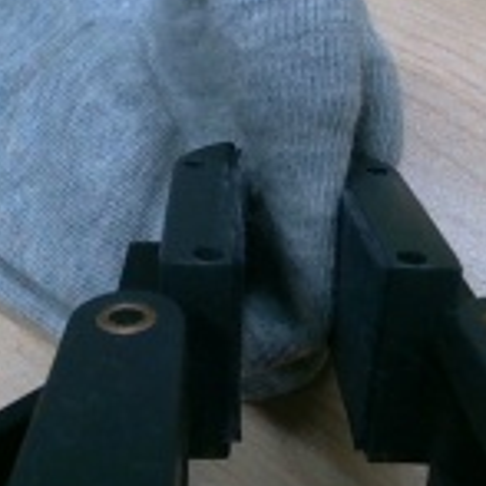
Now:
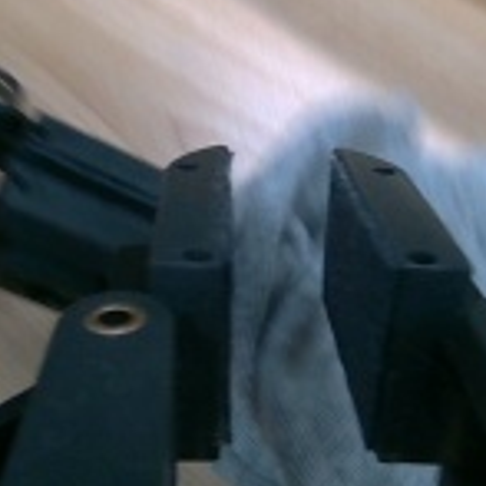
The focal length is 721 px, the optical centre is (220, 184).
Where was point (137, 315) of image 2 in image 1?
on the gripper
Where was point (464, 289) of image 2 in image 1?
on the gripper
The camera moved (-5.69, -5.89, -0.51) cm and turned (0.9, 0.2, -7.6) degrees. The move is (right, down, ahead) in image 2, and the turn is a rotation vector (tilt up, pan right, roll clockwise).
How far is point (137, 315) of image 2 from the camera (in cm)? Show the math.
Same point in image 1: it moves with the camera, so can't triangulate
Estimated depth ~ 6.8 cm
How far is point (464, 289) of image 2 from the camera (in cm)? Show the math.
Same point in image 1: it moves with the camera, so can't triangulate
Estimated depth ~ 7.1 cm
